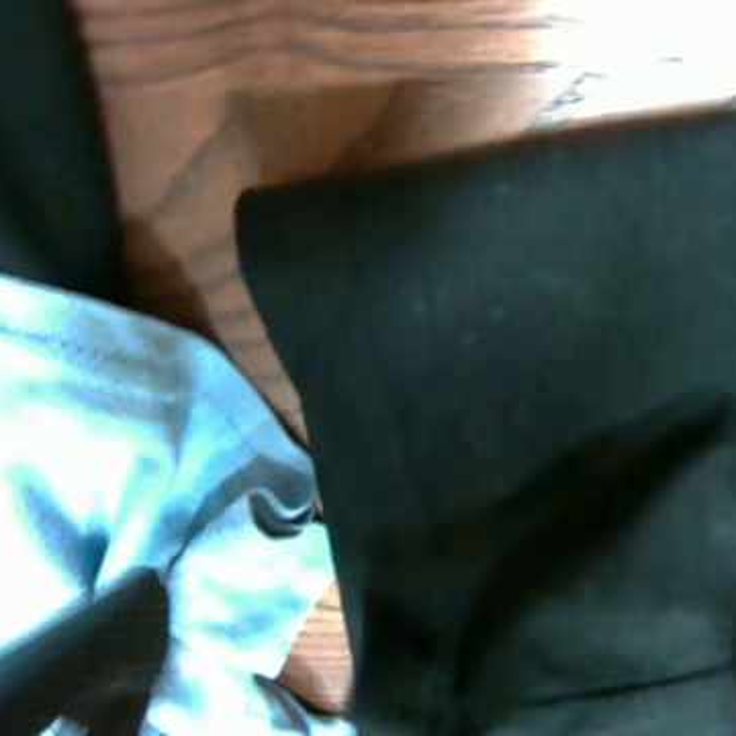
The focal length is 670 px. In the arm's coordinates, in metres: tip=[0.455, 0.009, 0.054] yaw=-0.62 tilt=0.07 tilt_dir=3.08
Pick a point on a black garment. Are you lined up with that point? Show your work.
Black garment: at (696, 354)
Where the gripper would land: (467, 412)
Offset right in the picture ≈ 0.046 m
Offset up in the picture ≈ 0.015 m
Picture right, in the arm's axes = (cos(yaw), sin(yaw)) = (cos(-0.62), sin(-0.62)) = (0.814, -0.581)
Picture up, in the arm's axes = (-sin(yaw), cos(yaw)) = (0.581, 0.814)
Move = offset right × picture right + offset up × picture up = 0.046 × (0.814, -0.581) + 0.015 × (0.581, 0.814) = (0.046, -0.015) m
New position = tip + move = (0.455, 0.009) + (0.046, -0.015) = (0.501, -0.006) m
Length of the move = √(0.046² + (-0.015)²) = 0.048 m
Lined up (within 0.02 m)? 0.048 ≥ 0.02, so no
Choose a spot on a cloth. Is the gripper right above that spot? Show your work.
Cloth: at (52, 450)
Where the gripper would land: (467, 412)
Offset right in the picture ≈ -0.079 m
Offset up in the picture ≈ -0.001 m
Picture right, in the arm's axes = (cos(yaw), sin(yaw)) = (cos(-0.62), sin(-0.62)) = (0.814, -0.581)
Picture up, in the arm's axes = (-sin(yaw), cos(yaw)) = (0.581, 0.814)
Move = offset right × picture right + offset up × picture up = -0.079 × (0.814, -0.581) + (-0.001) × (0.581, 0.814) = (-0.065, 0.045) m
New position = tip + move = (0.455, 0.009) + (-0.065, 0.045) = (0.390, 0.054) m
Length of the move = √((-0.065)² + 0.045²) = 0.079 m
Lined up (within 0.02 m)? 0.079 ≥ 0.02, so no
